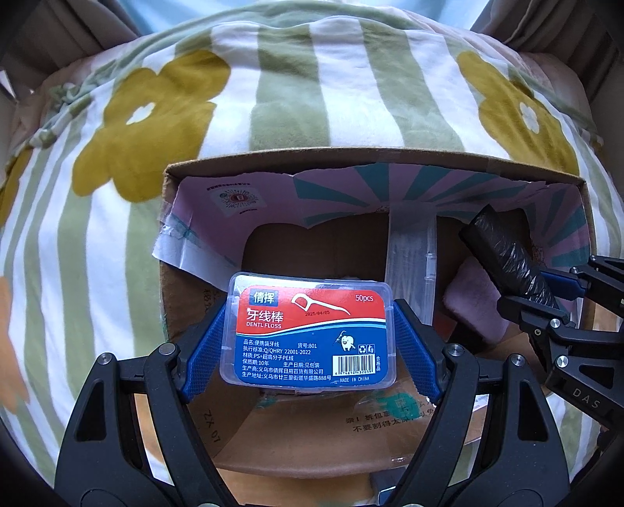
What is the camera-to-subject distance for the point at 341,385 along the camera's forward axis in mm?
91

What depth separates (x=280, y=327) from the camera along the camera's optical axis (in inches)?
3.77

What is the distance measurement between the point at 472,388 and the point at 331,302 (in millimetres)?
67

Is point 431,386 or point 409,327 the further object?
point 409,327

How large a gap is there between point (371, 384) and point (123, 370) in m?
0.10

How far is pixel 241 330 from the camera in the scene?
0.10 meters

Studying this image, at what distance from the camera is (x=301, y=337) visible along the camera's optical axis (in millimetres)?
94

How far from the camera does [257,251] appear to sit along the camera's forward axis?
19.6 centimetres

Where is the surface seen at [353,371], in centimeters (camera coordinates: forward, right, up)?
(9.2, 1.8, -4.9)

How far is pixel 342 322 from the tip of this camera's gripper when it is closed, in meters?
0.04

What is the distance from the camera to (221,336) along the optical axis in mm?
94

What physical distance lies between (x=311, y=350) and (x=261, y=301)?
30 millimetres

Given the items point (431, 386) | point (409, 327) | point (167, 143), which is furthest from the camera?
point (167, 143)

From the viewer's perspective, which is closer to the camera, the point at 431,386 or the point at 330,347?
the point at 431,386

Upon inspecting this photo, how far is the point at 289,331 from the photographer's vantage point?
0.10m

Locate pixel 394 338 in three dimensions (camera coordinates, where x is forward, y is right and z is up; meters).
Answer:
(0.096, 0.037, -0.036)

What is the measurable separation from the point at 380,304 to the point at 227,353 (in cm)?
7.0

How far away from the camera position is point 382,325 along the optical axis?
9.8 centimetres

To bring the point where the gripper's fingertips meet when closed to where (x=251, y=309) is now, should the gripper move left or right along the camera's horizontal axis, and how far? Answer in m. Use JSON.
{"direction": "left", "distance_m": 0.025}

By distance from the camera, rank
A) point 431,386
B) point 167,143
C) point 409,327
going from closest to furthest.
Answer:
point 431,386 → point 409,327 → point 167,143

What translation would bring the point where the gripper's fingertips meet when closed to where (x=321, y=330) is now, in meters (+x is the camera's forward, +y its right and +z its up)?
(-0.035, 0.005, 0.004)

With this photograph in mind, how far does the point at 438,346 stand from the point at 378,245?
0.413 feet

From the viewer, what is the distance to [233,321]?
0.10 m

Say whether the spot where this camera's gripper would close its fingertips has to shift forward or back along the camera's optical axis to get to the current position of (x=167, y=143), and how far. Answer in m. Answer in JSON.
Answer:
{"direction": "forward", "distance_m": 0.070}

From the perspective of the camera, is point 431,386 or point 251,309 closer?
point 431,386

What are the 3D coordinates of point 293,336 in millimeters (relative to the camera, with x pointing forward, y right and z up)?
(94, -7, -33)
